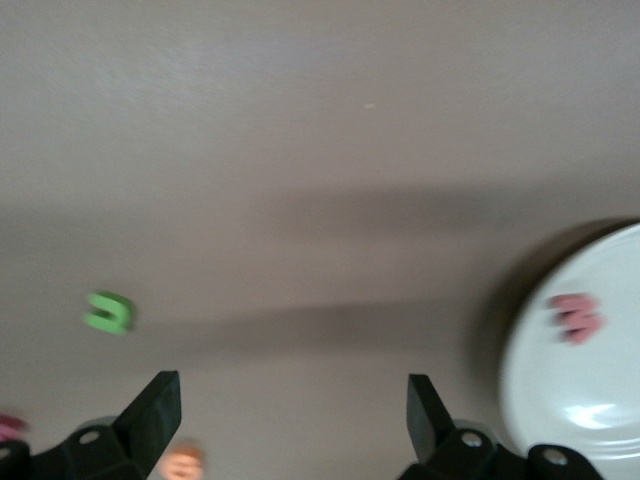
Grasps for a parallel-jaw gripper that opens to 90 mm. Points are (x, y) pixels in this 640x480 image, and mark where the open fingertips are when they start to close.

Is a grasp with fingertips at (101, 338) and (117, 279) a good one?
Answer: Yes

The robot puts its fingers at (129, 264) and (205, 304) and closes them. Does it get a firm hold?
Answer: No

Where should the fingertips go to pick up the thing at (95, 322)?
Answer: [[77, 300], [147, 321]]

